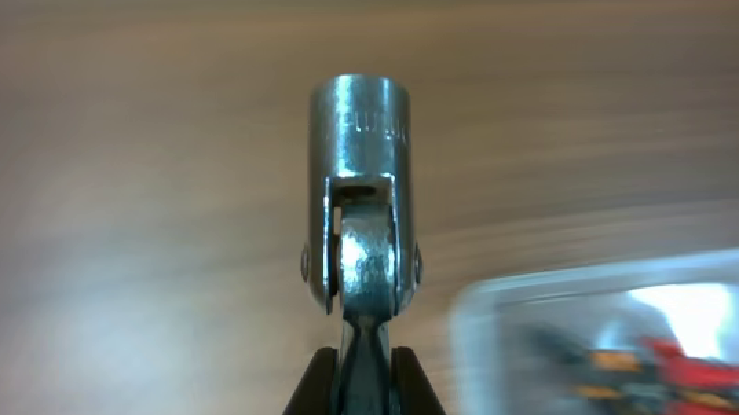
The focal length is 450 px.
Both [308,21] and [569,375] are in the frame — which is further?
[308,21]

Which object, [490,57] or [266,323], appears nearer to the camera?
[266,323]

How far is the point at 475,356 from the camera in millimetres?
352

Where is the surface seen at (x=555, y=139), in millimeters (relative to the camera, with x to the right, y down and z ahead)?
(175, -64, 420)

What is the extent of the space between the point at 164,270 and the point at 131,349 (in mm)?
63

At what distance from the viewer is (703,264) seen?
0.39 metres

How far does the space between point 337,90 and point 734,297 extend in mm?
455

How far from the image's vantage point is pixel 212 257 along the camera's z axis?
0.36 m

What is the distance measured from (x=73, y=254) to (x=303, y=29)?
285 mm

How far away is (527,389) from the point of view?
1.139 feet

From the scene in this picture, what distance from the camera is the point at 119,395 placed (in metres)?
0.32

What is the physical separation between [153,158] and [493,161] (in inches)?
11.81

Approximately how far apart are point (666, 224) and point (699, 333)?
0.10 metres

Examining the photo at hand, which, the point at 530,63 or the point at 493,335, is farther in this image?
the point at 530,63

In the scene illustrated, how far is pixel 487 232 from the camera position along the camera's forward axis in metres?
0.39

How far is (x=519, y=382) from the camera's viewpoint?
13.72 inches

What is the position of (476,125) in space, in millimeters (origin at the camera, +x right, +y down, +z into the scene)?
(100, -76, 418)

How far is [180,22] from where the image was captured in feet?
1.40

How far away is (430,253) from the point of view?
37.6 centimetres

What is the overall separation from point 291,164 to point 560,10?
12.94 inches

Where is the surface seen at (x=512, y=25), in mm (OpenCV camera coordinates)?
(147, -187, 458)
